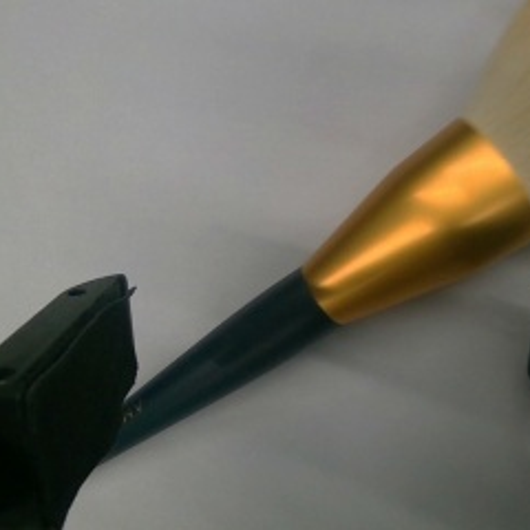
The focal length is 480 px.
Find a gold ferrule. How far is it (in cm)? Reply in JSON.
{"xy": [447, 215], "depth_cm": 9.7}
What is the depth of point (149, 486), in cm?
13.9
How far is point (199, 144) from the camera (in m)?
0.14
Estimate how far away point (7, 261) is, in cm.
16.1
